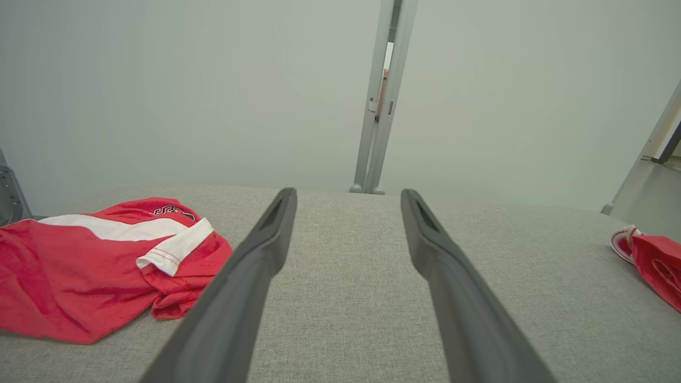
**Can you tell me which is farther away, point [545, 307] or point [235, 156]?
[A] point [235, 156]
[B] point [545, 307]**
A

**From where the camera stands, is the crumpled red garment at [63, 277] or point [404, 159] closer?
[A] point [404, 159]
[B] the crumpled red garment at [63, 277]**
B

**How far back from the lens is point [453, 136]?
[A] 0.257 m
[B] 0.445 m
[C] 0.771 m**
C

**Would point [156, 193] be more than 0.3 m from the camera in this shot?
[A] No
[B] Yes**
B

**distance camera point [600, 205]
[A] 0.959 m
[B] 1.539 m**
A

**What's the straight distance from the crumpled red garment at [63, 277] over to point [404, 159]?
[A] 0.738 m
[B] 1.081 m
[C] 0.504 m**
A

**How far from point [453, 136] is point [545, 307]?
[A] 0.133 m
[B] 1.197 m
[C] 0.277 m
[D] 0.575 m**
D

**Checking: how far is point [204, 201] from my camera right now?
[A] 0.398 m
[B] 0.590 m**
A

